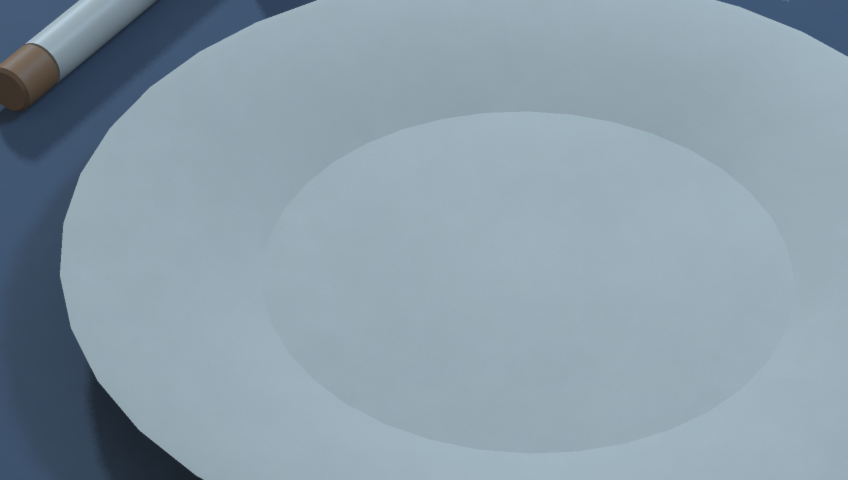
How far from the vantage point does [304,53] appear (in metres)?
0.782

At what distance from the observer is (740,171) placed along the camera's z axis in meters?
0.754

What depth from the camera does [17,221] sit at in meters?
0.745

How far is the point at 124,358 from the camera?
26.75 inches

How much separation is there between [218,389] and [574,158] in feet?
0.449

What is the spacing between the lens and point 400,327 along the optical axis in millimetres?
706

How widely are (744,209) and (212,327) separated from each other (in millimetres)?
149

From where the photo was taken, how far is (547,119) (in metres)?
0.774

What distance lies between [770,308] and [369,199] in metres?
0.112

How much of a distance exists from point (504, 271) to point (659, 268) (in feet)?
0.132

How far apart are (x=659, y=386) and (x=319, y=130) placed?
0.133 meters

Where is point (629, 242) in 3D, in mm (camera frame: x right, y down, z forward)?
(54, 1, 732)

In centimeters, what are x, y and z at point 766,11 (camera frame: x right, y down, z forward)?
(10.1, -6.7, 82.2)

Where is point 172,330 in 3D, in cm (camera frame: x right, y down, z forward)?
(-6.2, 2.2, 69.3)

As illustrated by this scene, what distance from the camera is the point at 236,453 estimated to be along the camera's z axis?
0.655 metres

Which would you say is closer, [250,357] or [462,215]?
[250,357]

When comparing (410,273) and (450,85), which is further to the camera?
(450,85)

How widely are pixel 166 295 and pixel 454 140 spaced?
0.345ft

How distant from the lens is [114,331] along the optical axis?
0.688 metres

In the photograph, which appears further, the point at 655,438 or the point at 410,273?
the point at 410,273

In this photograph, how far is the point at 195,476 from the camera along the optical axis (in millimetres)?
670

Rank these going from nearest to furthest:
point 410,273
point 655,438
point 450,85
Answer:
point 655,438
point 410,273
point 450,85

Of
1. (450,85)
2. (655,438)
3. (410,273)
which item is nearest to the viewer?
(655,438)
